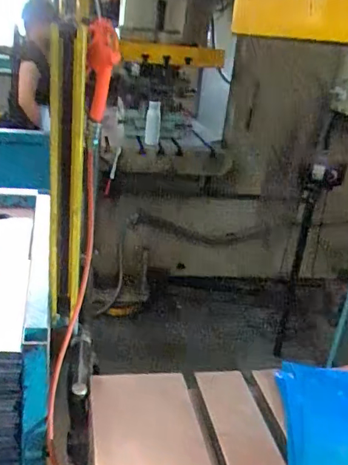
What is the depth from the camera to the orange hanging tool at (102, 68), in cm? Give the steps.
Opposite edges: (99, 18), (99, 123)
Actual span across the view ≈ 17.8 cm
Apparent span = 123 − 18 = 105 px
Focal length ≈ 460 px
Depth = focal length × actual span ÷ apparent span = 460 × 17.8 ÷ 105 = 78.0 cm
